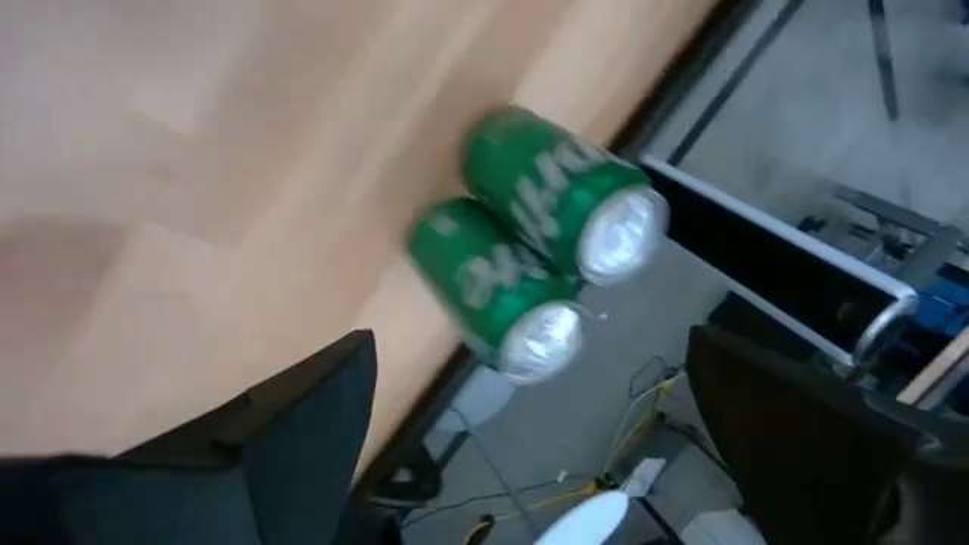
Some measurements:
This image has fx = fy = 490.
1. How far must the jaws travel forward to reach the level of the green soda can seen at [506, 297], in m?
The green soda can seen at [506, 297]: 0.133 m.
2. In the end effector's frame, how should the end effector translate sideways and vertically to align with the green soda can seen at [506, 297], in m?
It's 0.003 m right and 0.045 m down in the gripper's frame.
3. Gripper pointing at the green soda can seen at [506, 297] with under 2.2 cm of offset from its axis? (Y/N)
N
